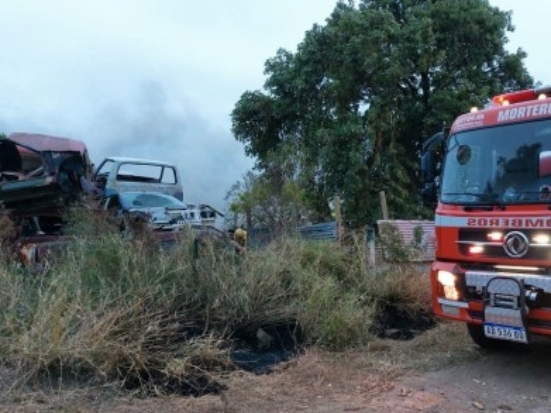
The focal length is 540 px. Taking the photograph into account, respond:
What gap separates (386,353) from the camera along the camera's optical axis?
5.88m

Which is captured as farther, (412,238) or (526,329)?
(412,238)

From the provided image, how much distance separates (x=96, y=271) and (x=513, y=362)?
4587 mm

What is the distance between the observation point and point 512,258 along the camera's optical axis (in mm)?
4515

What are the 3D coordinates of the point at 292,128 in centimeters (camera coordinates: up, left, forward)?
(245, -57, 1715)

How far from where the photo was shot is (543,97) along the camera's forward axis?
477cm

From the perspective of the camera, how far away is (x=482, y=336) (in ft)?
18.2

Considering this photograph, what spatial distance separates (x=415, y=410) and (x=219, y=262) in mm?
3481

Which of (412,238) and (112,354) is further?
(412,238)

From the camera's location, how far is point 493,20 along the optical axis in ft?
49.9

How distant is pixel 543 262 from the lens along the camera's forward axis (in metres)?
4.32

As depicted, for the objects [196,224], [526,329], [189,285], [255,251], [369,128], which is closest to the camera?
[526,329]

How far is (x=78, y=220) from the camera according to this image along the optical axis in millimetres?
7662

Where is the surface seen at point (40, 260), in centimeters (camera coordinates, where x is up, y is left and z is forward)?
(-69, 298, 730)

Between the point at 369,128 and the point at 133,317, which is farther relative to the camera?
the point at 369,128

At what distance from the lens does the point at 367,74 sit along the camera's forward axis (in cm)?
1512

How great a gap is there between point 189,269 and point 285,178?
7.88m

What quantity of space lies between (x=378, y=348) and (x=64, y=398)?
327 cm

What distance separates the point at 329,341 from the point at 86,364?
2.50m

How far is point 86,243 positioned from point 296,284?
2571 mm

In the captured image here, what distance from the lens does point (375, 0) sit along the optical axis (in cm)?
1626

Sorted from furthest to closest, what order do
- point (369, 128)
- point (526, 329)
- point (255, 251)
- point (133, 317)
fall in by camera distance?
point (369, 128), point (255, 251), point (133, 317), point (526, 329)

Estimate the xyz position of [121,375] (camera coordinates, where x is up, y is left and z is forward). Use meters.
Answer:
(-1.48, 1.33, 4.88)
